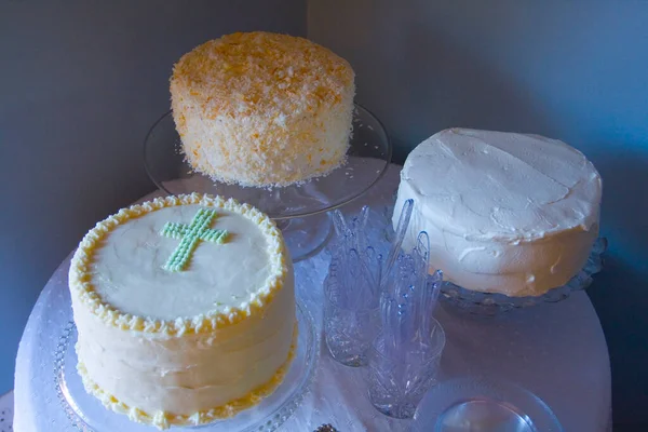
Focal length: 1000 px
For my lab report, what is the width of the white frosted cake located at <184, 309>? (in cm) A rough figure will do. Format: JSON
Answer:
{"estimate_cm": 23}
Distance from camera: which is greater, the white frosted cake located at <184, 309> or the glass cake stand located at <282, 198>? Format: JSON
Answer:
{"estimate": "glass cake stand"}
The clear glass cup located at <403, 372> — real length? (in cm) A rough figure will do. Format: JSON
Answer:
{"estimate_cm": 11}
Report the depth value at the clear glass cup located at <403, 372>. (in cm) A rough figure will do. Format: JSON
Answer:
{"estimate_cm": 100}
